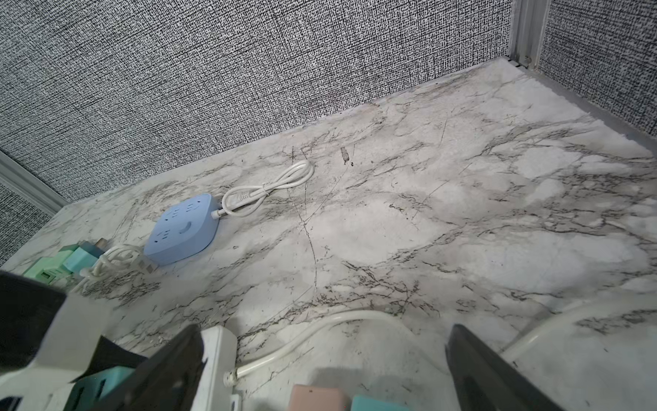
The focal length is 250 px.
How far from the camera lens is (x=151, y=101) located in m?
0.516

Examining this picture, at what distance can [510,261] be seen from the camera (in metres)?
0.211

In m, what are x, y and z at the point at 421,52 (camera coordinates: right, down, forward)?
(0.164, -0.252, 0.431)

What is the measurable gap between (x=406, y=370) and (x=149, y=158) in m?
0.686

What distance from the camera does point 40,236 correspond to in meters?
0.628

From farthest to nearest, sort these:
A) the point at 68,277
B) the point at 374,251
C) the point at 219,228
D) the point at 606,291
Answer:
1. the point at 68,277
2. the point at 219,228
3. the point at 374,251
4. the point at 606,291

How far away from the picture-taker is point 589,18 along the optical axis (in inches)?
13.09

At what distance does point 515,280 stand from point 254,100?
1.628 feet

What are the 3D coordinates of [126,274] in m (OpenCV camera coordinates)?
(-0.320, 0.101, 0.394)

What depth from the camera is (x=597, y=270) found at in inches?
7.33

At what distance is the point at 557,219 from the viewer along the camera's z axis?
22.1cm

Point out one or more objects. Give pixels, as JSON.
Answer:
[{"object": "white coiled cable", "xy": [266, 190]}]

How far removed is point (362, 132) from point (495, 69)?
250 millimetres

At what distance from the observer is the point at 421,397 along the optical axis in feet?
0.572

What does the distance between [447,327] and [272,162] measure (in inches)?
14.91

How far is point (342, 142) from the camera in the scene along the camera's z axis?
428mm

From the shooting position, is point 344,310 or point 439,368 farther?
point 344,310

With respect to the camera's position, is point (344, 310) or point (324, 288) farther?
point (324, 288)
